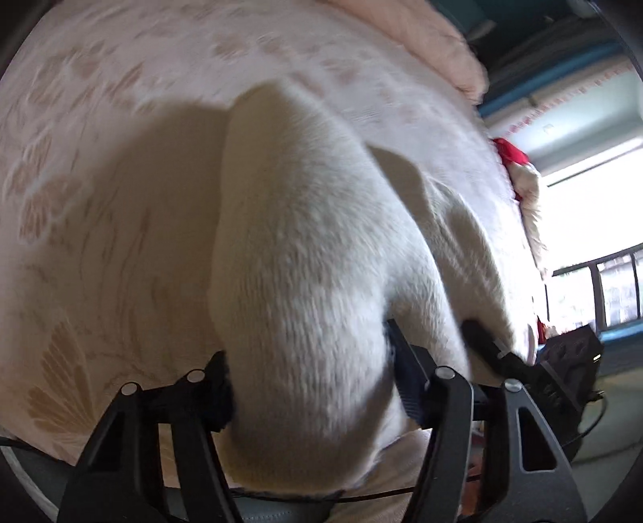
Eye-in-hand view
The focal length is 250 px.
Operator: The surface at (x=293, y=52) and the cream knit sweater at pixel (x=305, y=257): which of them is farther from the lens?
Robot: The surface at (x=293, y=52).
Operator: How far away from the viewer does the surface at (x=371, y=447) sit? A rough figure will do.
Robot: ~8 centimetres.
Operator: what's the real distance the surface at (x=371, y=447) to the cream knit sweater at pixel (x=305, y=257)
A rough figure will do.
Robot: ~8 centimetres.
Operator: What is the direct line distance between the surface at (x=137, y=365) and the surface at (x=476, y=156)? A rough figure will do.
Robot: ~93 centimetres.
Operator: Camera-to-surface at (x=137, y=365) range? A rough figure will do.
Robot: ~12 centimetres.
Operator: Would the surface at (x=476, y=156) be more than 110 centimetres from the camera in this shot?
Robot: No.
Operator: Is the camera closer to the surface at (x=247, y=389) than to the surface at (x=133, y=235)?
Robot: Yes.
